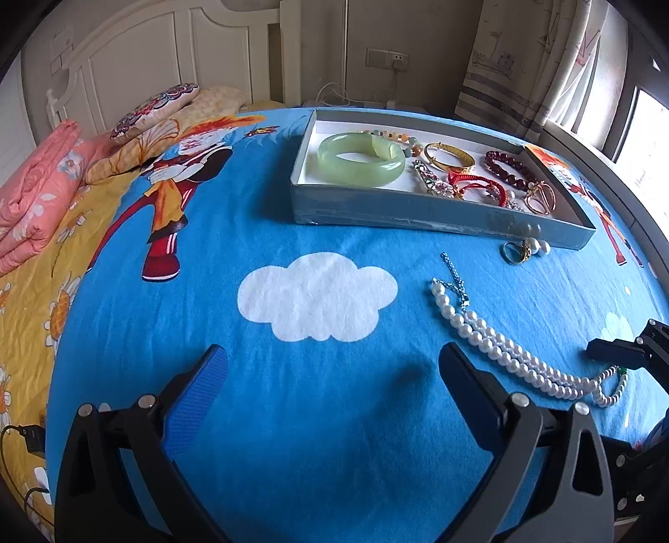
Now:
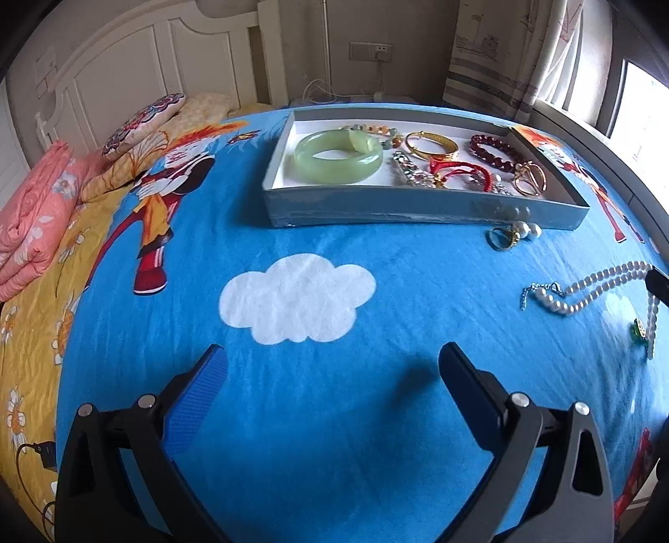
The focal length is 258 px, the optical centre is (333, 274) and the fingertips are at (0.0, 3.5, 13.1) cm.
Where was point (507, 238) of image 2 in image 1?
[520, 253]
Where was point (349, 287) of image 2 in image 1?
[372, 289]
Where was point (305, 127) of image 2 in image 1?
[327, 127]
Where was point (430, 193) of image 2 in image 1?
[450, 203]
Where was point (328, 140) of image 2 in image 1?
[351, 143]
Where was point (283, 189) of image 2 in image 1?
[309, 186]
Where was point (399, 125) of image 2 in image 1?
[418, 134]
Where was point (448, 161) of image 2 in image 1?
[466, 174]
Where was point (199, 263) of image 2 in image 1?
[216, 254]
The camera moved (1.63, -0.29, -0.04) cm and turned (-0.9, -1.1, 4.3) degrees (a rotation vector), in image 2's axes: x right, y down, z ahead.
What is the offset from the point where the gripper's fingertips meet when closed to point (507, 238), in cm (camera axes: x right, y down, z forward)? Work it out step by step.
In image 1: (520, 253)
Lens distortion: too large to triangulate
Estimated depth: about 16.1 cm
Right of the camera: about 13.1 cm
Down from the camera: about -2.7 cm
Offset = (right, down, depth) - fingertips = (13.1, -2.7, 16.1) - (0.0, 3.5, 13.1) = (13.1, -6.2, 3.0) cm
Between the fingers? no
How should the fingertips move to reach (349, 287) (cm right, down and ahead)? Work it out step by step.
In image 1: (372, 289)
Lens distortion: small
With the camera's turn undone = (372, 289) rotated by (0.9, 1.1, -4.3) degrees = (378, 282)
Disparity in x = 378 - 349 = 29 px
Pixels from centre = 378 - 333 = 45 px
Depth = (focal length * move right - pixels from centre * move ahead) / disparity = (258 * 1.63 - 45 * (-0.04)) / 29 = (420.54 - (-1.8)) / 29 = 422.34 / 29 = 14.6 cm
Right of the camera = (x - centre x) * depth / focal length = (349 - 333) * 14.6 / 258 = 0.9 cm
Down from the camera = (y - centre y) * depth / focal length = (287 - 274) * 14.6 / 258 = 0.7 cm
Offset = (right, down, depth) - fingertips = (0.9, 0.7, 14.6) - (0.0, 3.5, 13.1) = (0.9, -2.8, 1.5) cm
Between the fingers? no
